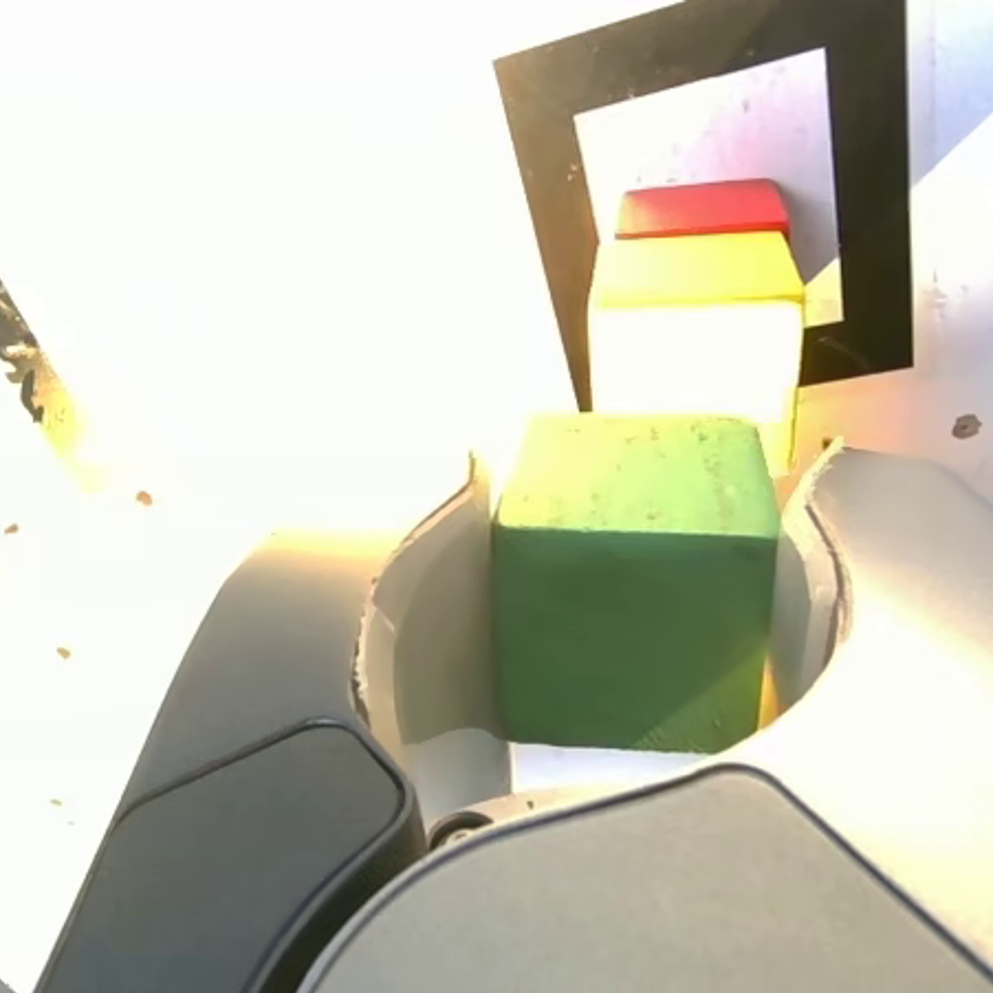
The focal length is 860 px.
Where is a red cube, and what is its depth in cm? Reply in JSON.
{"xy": [701, 208], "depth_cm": 20.4}
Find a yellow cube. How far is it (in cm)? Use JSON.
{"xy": [701, 333], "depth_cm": 15.9}
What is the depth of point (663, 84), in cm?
21.4
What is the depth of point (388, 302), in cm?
25.8
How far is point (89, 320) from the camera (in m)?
0.277
